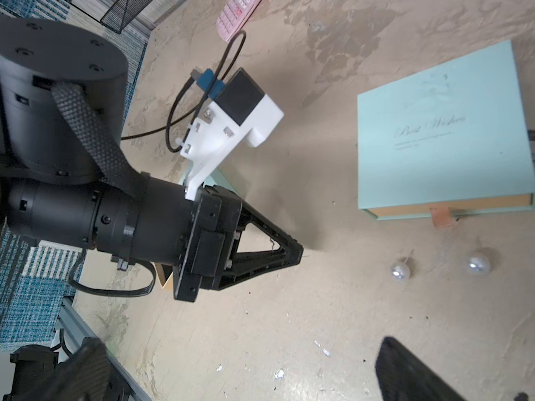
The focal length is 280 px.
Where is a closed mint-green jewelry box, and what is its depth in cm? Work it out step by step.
Position in the image: (444, 137)
Endpoints: (431, 67), (449, 210)
Size in pixels = sqrt((449 - 431)^2 + (210 - 67)^2) = 144 px
Actual size ≈ 9.7 cm
Distance from the camera = focal length * actual size / size in pixels = 280 * 9.7 / 144 = 18.9 cm
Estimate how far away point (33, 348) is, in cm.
41.8
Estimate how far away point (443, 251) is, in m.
0.195
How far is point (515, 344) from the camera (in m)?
0.160
